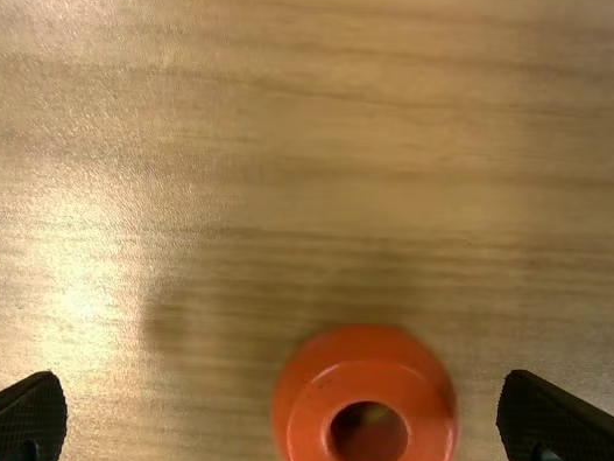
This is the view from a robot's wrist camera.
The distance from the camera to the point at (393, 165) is 11 cm.
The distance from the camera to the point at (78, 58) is 11 cm.
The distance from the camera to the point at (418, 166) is 11 cm.
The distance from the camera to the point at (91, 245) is 11 cm.
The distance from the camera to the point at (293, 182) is 11 cm.
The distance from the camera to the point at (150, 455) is 12 cm.
